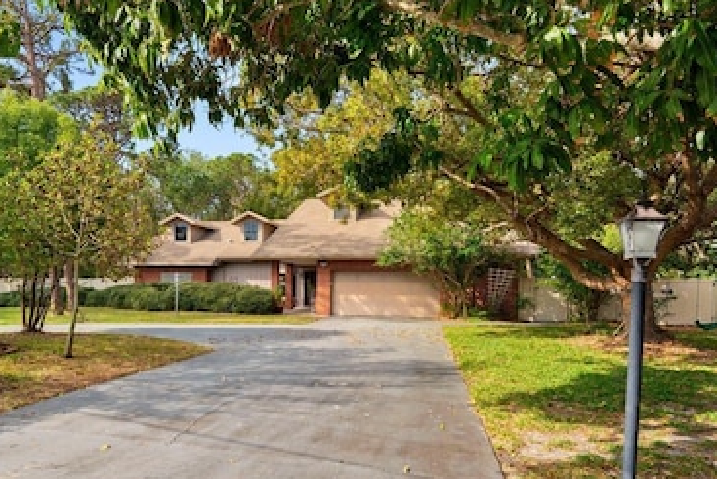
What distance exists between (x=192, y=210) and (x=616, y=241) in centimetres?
3313

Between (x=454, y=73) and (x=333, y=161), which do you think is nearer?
(x=454, y=73)

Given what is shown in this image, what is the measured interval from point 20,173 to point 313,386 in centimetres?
747

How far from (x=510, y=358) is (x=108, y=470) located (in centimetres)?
899

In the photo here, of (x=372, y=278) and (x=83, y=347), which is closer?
(x=83, y=347)

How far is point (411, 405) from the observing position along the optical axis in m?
7.33

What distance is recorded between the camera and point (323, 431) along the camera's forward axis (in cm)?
589

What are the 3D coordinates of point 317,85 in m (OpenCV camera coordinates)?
(-0.41, -1.40, 5.53)

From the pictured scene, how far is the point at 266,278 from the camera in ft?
88.5

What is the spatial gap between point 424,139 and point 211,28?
277cm

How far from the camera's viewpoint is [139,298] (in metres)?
26.3

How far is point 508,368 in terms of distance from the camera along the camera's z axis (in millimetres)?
10598

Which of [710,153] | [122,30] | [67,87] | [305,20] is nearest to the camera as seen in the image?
[710,153]

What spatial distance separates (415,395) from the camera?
7.97 m

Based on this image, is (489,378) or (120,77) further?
(489,378)

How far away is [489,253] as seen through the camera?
72.5 feet

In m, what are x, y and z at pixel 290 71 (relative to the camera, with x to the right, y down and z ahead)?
(-0.66, -1.54, 5.55)

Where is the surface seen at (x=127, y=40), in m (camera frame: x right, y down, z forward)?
(-1.68, -1.43, 4.18)

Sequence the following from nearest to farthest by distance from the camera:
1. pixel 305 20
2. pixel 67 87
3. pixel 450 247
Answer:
pixel 305 20 < pixel 450 247 < pixel 67 87

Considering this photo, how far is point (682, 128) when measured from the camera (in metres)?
3.39

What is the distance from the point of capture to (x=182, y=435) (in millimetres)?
5494

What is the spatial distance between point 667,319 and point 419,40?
763 inches

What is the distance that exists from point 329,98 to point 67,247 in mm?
7654
